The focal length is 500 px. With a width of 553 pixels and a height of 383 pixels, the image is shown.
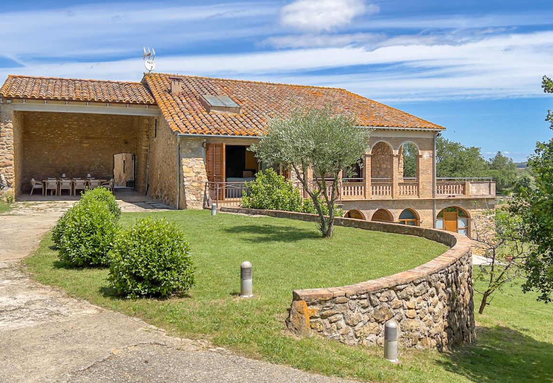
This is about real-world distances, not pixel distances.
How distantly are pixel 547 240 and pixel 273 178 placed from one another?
983cm

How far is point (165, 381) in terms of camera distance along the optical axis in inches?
172

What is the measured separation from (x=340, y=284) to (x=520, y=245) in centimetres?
587

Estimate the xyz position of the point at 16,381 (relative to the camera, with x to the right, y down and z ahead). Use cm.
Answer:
(-215, 157, 424)

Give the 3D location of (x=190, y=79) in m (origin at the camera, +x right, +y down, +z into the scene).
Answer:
(-4.12, -5.37, 24.17)

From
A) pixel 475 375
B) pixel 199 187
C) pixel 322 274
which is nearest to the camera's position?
pixel 475 375

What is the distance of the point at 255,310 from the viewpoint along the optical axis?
6158mm

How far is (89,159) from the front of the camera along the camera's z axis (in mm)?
24473

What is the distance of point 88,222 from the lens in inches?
334

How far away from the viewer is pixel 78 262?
838cm

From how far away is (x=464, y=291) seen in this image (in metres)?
8.49

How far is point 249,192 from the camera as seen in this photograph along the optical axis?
18.0 m

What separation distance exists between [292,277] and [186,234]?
456cm

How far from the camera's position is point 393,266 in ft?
28.2

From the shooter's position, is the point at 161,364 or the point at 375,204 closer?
the point at 161,364

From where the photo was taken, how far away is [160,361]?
475 cm

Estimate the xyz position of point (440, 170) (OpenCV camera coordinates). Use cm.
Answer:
(1581, -200, 4827)

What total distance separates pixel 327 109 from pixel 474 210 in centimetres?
1456

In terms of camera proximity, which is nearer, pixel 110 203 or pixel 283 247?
pixel 283 247

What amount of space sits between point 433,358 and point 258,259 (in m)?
3.59

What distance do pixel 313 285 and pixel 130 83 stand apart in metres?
18.2

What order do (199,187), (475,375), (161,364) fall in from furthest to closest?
(199,187) > (475,375) > (161,364)

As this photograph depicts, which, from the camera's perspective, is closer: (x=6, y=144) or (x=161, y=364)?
(x=161, y=364)
